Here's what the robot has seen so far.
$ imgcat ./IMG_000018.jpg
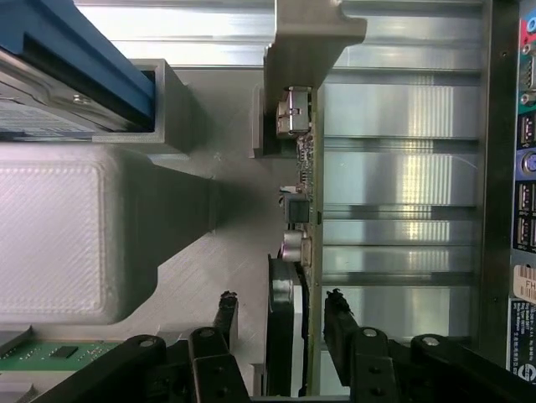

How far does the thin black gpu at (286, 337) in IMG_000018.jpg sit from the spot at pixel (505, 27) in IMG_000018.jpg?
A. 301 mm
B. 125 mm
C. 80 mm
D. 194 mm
D
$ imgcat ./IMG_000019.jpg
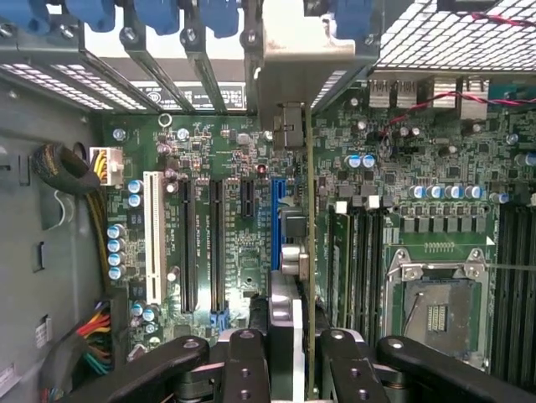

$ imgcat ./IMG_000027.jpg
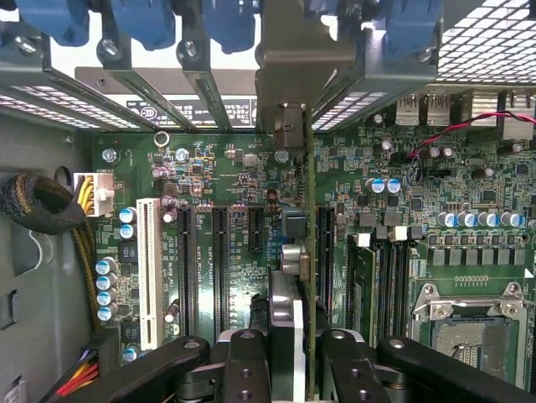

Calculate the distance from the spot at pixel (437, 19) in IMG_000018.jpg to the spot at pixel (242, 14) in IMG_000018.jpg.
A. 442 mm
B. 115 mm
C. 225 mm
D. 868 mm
B
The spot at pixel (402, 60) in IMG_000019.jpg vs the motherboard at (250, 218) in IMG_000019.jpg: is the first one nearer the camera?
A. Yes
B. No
A
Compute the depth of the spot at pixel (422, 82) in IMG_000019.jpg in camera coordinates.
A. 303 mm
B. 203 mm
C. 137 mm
B
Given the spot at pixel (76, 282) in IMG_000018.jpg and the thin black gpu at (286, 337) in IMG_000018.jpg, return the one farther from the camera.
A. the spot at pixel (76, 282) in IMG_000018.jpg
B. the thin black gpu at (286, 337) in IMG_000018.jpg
B
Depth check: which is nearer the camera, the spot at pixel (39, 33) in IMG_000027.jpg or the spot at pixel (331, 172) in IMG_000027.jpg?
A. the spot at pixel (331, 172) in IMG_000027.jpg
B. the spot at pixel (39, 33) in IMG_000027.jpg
B
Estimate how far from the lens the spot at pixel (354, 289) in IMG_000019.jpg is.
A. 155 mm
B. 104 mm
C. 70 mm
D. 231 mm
D
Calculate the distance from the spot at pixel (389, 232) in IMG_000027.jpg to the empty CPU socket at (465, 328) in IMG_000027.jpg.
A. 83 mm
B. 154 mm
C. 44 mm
A
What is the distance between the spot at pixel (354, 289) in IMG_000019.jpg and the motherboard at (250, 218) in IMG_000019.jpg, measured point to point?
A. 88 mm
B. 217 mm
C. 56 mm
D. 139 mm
A
